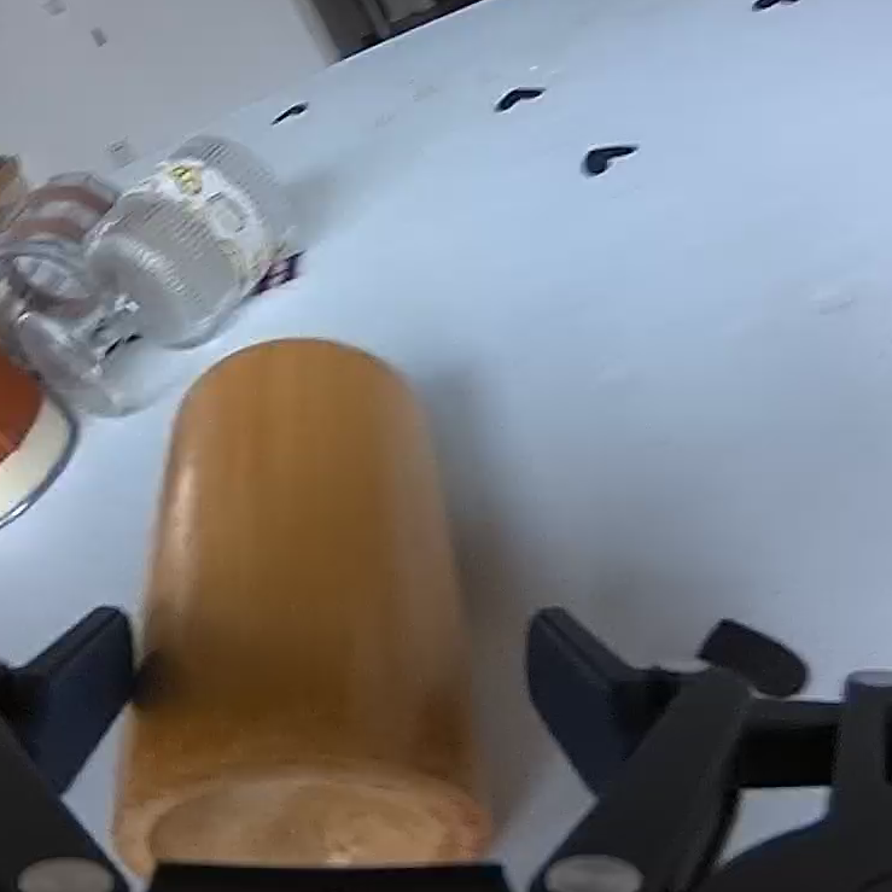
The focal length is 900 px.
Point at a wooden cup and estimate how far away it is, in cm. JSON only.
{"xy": [301, 727], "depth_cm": 11.9}
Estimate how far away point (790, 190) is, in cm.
28.5
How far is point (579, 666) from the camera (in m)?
0.106
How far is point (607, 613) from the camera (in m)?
0.198
